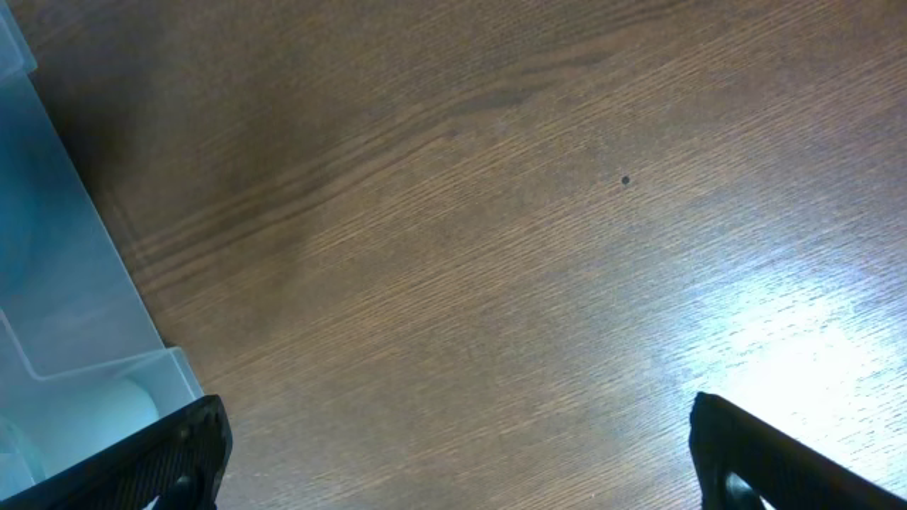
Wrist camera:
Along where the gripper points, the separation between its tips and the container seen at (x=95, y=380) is 5.4 in.
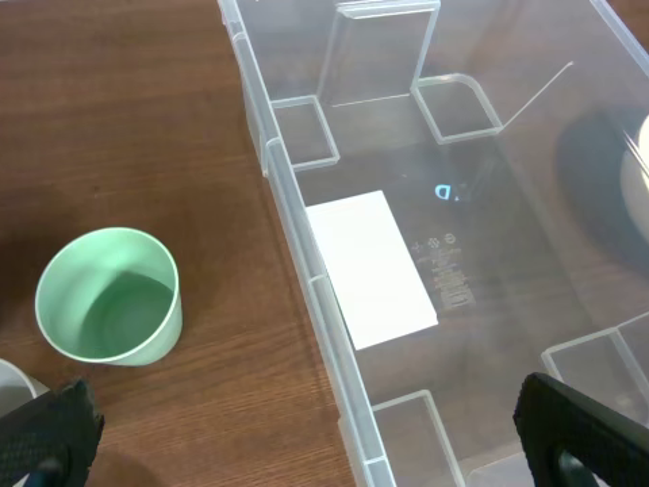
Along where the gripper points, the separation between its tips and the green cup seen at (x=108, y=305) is 7.5 in.
